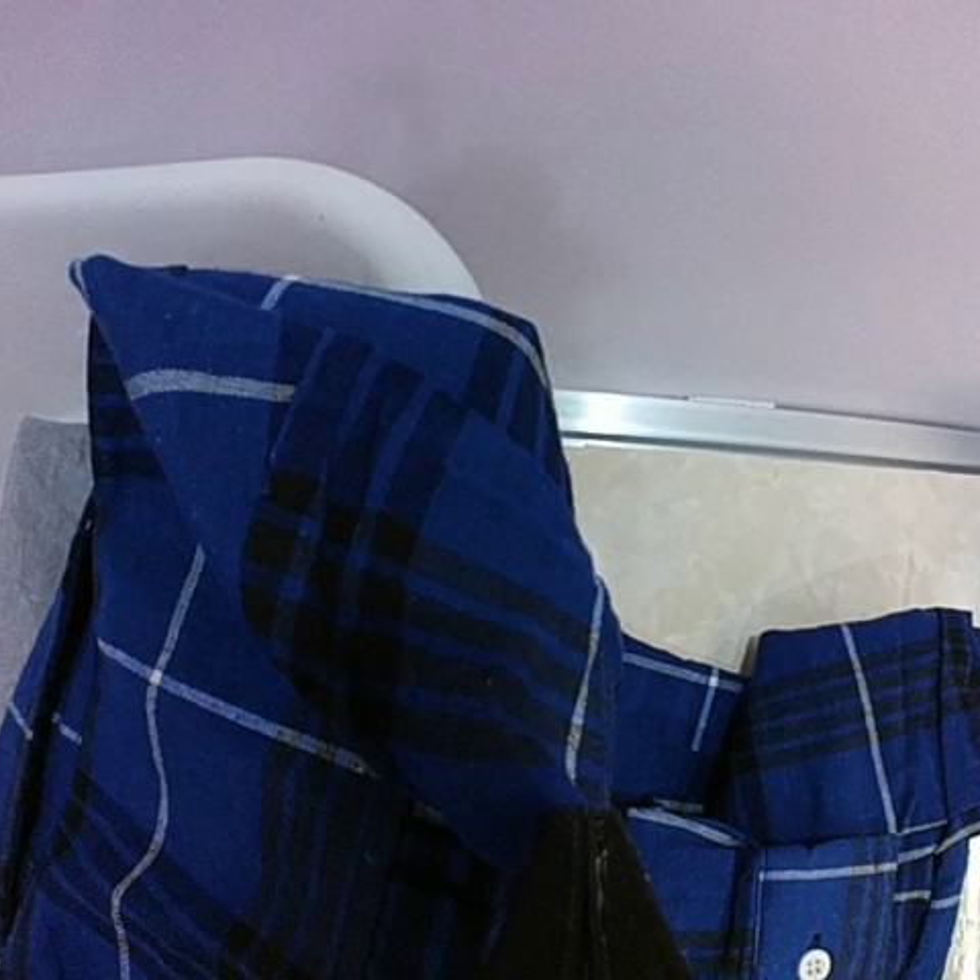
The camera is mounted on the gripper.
Q: Where is the plaid shirt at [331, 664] left-right relative to the gripper fingers, and how far?
A: left by 45mm
Q: What is the forward (approach-axis) distance from the jaw tips to the grey garment at [45, 491]?
A: 108mm
Q: Tell me how to nudge the arm so it's aiming right at the grey garment at [45, 491].
A: left by 185mm and up by 4mm
Q: From the fingertips, how far forward (along the gripper axis) is the plaid shirt?
A: 29mm
